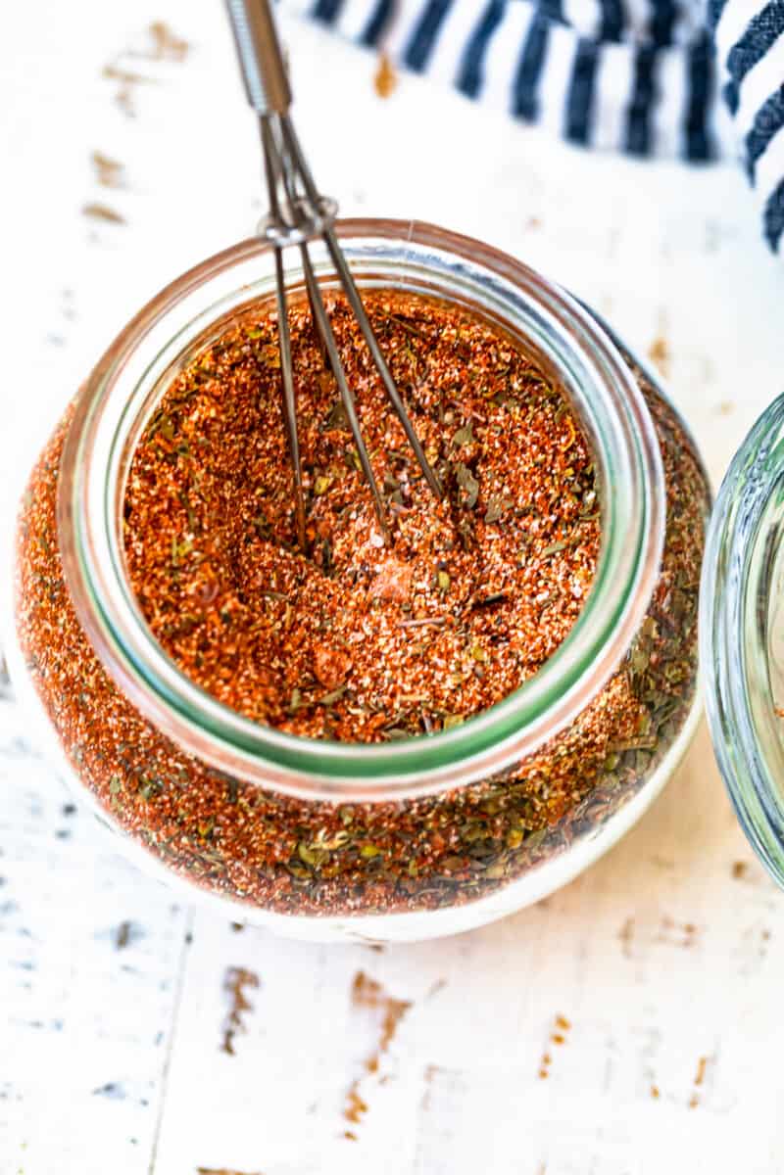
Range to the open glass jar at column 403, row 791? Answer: 23.1 centimeters.
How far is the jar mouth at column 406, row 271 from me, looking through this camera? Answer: 25.5 centimeters.
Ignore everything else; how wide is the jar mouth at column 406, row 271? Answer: 7.0 centimeters.
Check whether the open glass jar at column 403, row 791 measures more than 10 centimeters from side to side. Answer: No.
